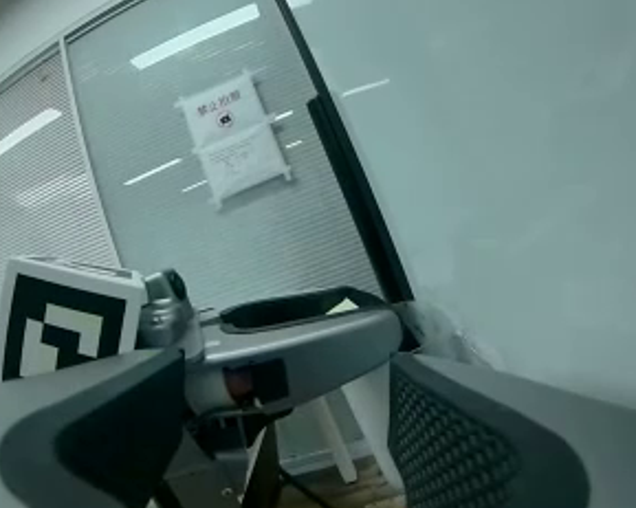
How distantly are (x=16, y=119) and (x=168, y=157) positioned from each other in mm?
993

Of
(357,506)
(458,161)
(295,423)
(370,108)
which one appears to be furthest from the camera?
(295,423)

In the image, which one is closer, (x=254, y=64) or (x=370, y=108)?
(x=370, y=108)

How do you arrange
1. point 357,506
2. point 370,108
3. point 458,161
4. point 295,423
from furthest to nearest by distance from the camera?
point 295,423 > point 357,506 > point 370,108 > point 458,161

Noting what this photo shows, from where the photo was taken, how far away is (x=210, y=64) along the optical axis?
1176 mm

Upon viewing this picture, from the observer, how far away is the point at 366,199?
246 millimetres

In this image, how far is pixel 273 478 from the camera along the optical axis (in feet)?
2.938

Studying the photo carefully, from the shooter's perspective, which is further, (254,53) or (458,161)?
(254,53)

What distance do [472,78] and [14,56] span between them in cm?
225.2

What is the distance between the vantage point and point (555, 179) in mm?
72

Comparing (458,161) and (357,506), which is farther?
(357,506)

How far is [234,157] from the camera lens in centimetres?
122.4

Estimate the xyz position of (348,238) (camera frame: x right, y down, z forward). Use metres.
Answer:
(0.118, -0.057, 1.270)

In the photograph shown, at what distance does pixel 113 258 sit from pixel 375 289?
1111 millimetres

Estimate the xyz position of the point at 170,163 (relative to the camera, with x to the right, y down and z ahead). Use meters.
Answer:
(-0.600, -0.358, 1.235)

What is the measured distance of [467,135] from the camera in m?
0.100

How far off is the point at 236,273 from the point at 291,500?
938 mm

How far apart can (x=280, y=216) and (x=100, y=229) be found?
816 mm

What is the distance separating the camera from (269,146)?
47.93 inches

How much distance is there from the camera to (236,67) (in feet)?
3.865

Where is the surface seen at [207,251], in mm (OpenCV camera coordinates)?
(-436, -3, 1282)

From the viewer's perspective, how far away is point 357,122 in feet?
0.648

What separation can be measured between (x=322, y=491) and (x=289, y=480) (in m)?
0.356
